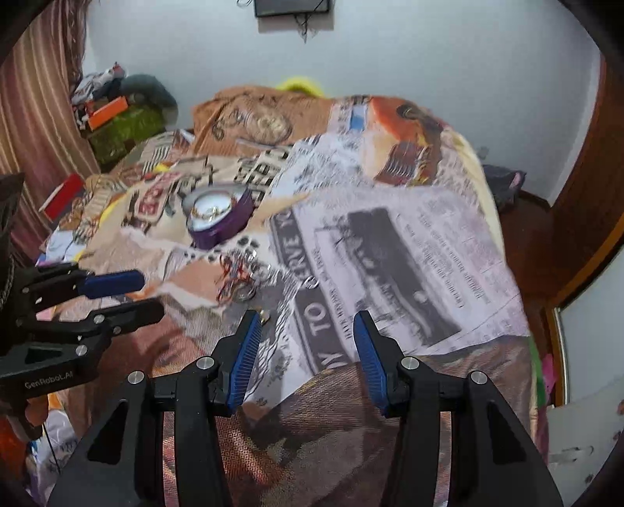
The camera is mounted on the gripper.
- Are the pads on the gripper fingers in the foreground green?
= No, the pads are blue.
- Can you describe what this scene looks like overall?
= A bed or similar surface is covered with a patterned cloth printed with text and pictures, some of it like newspaper. A small open container and a tangle of jewellery-like items lie on it, with black gripper fingers in the foreground. Behind it are a pale wall, a striped curtain on the left and a pile of assorted things.
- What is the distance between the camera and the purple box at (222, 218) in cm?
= 26.7
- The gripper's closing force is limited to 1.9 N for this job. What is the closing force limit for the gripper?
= 1.9 N
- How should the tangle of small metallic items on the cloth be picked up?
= Grip it gently and lift slowly so the strands don't snag on the cloth or pull apart.
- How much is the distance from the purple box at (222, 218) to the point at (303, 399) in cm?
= 21.5
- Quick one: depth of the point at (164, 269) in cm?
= 26.1
